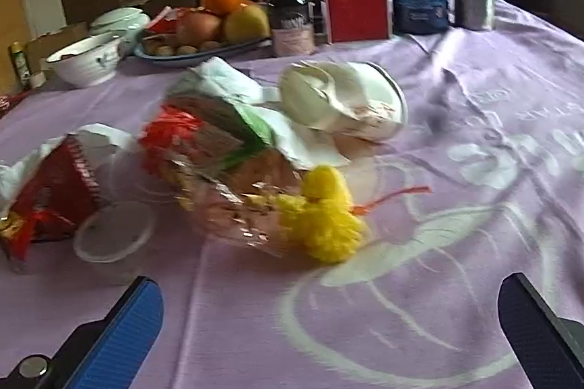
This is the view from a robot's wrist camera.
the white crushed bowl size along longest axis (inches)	4.1
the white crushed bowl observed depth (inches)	11.8
